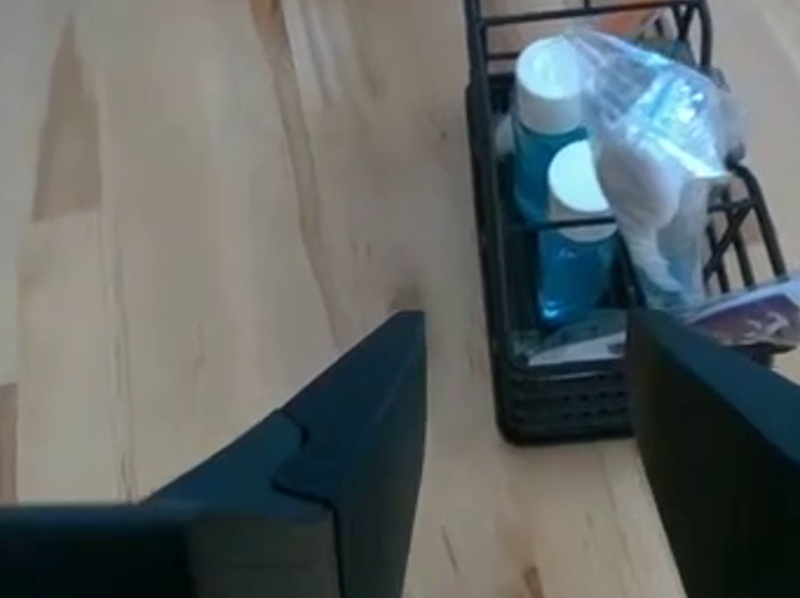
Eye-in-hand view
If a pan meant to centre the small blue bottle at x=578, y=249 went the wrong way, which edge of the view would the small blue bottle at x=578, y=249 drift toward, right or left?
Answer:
right
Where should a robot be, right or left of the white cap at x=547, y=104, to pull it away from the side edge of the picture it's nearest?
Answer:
left
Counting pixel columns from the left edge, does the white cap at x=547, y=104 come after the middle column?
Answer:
yes
